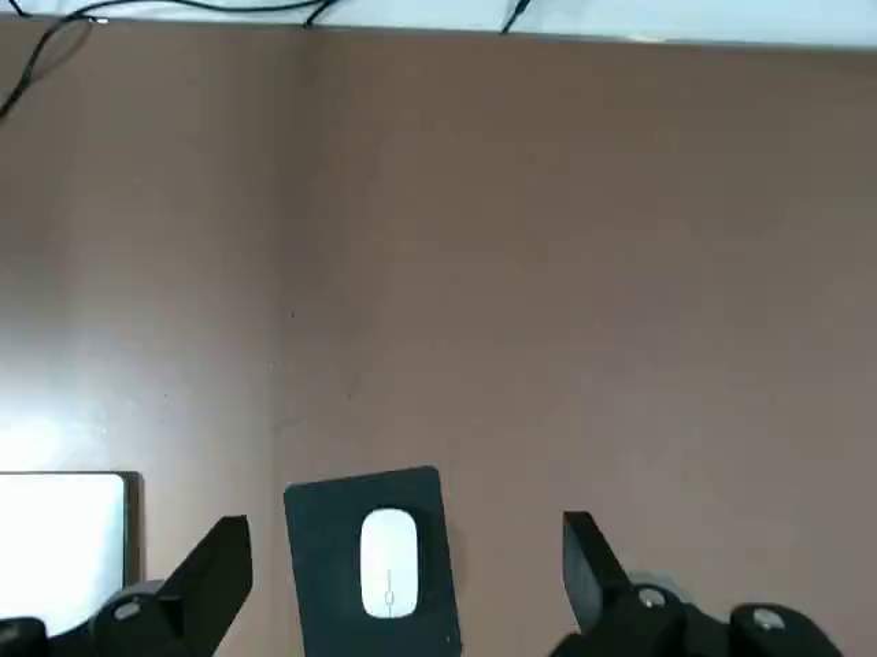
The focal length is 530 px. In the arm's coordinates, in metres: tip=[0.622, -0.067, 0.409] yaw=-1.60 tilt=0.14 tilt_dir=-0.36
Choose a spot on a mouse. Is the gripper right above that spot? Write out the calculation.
Mouse: at (391, 560)
Spot straight below the gripper: (416, 390)
Error right in the image ≈ -0.026 m
Error up in the image ≈ -0.163 m
Image right, in the arm's axes = (cos(yaw), sin(yaw)) = (cos(-1.60), sin(-1.60)) = (-0.029, -1.000)
Image up, in the arm's axes = (-sin(yaw), cos(yaw)) = (1.000, -0.029)
Move = error right × image right + error up × image up = -0.026 × (-0.029, -1.000) + (-0.163) × (1.000, -0.029) = (-0.162, 0.031) m
Goal = tip + move = (0.622, -0.067) + (-0.162, 0.031) = (0.460, -0.036) m
Length of the move = √((-0.162)² + 0.031²) = 0.165 m
Lined up (within 0.02 m)? 0.165 ≥ 0.02, so no
